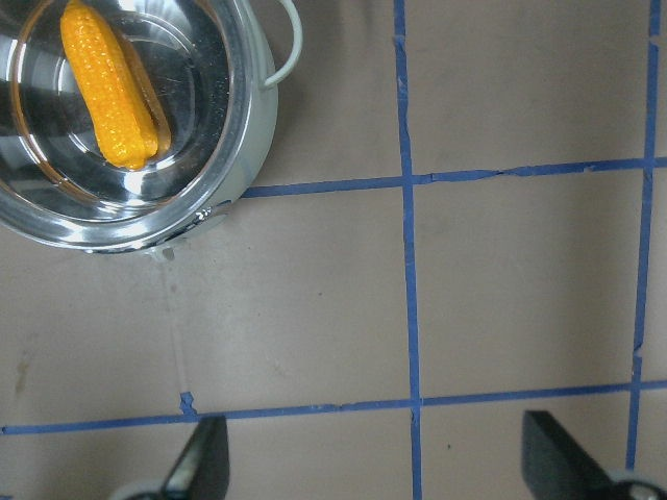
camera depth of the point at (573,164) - 0.473 m
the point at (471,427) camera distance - 0.526 m
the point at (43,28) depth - 0.388 m
